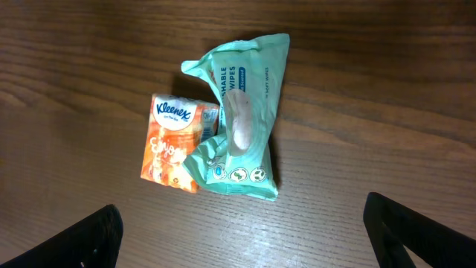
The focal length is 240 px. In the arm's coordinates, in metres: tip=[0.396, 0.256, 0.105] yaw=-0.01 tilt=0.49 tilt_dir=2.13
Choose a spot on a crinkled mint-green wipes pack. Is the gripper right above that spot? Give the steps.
Crinkled mint-green wipes pack: pixel (227, 164)
Where the gripper would land: (268, 177)
Gap right in the picture ≈ -0.024 m
Gap up in the picture ≈ 0.012 m
Picture right, in the arm's axes = (cos(yaw), sin(yaw)) = (cos(-0.01), sin(-0.01)) = (1.000, -0.010)
Picture up, in the arm's axes = (-sin(yaw), cos(yaw)) = (0.010, 1.000)
Move = gap right * picture right + gap up * picture up = -0.024 * (1.000, -0.010) + 0.012 * (0.010, 1.000) = (-0.024, 0.012) m
Target = tip + move = (0.396, 0.256) + (-0.024, 0.012) = (0.372, 0.268) m
Distance to move = sqrt((-0.024)^2 + 0.012^2) = 0.027 m
Lined up (within 0.02 m)? 0.027 >= 0.02, so no
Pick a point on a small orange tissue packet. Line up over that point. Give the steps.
Small orange tissue packet: pixel (184, 117)
Where the gripper would land: (268, 177)
Gap right in the picture ≈ -0.063 m
Gap up in the picture ≈ 0.043 m
Picture right, in the arm's axes = (cos(yaw), sin(yaw)) = (cos(-0.01), sin(-0.01)) = (1.000, -0.010)
Picture up, in the arm's axes = (-sin(yaw), cos(yaw)) = (0.010, 1.000)
Move = gap right * picture right + gap up * picture up = -0.063 * (1.000, -0.010) + 0.043 * (0.010, 1.000) = (-0.063, 0.044) m
Target = tip + move = (0.396, 0.256) + (-0.063, 0.044) = (0.333, 0.300) m
Distance to move = sqrt((-0.063)^2 + 0.044^2) = 0.077 m
Already lined up (within 0.02 m)? 0.077 >= 0.02, so no
